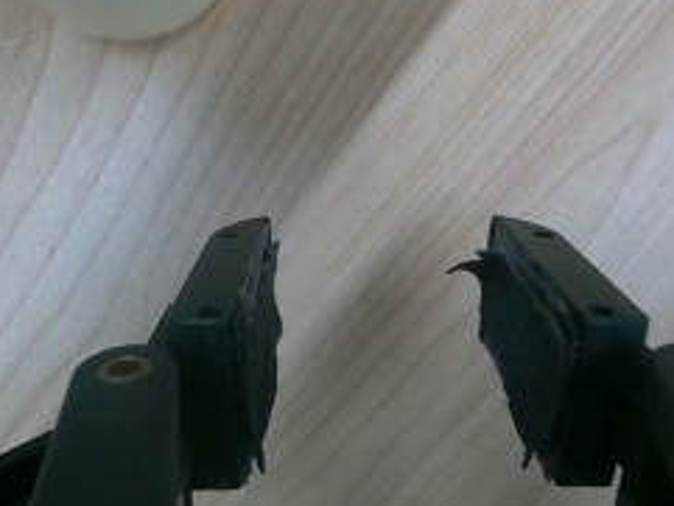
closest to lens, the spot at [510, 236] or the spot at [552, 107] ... spot at [510, 236]
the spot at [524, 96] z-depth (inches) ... 5.2
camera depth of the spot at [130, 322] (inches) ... 5.5
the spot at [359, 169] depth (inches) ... 5.3
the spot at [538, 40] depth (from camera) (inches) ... 5.1
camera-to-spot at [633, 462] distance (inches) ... 2.9
